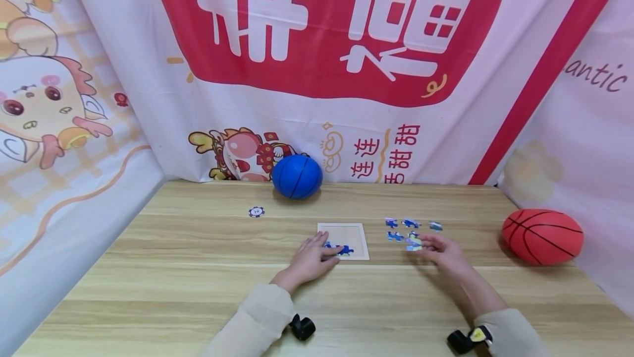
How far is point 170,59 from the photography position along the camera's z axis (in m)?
0.521

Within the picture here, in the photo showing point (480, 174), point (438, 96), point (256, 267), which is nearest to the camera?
point (256, 267)

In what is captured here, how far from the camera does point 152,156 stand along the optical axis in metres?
0.655

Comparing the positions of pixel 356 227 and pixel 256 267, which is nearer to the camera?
pixel 256 267

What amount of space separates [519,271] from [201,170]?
82.7cm

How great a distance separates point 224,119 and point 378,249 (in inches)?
20.45

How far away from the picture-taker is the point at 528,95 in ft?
1.879

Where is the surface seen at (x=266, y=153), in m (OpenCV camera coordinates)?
(-0.158, -0.078, 0.682)

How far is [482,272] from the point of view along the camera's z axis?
495mm

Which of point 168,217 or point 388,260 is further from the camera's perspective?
point 168,217

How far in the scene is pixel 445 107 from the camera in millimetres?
591

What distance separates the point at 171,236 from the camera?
1.785ft

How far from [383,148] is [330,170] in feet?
0.549

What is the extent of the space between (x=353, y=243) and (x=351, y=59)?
45.5 centimetres

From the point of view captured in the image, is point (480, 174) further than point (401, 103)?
Yes

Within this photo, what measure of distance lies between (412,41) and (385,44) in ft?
0.179

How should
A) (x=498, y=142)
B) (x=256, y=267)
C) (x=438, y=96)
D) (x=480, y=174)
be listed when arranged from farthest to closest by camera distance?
(x=480, y=174), (x=498, y=142), (x=438, y=96), (x=256, y=267)

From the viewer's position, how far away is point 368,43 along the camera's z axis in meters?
0.508

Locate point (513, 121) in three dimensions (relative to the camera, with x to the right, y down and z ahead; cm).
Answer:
(49.8, -16.2, 61.9)

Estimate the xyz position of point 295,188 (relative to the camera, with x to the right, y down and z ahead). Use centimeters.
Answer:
(-6.7, 3.0, 59.2)

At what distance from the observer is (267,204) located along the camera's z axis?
2.108 feet

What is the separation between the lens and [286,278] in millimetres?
417

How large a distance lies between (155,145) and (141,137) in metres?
0.049
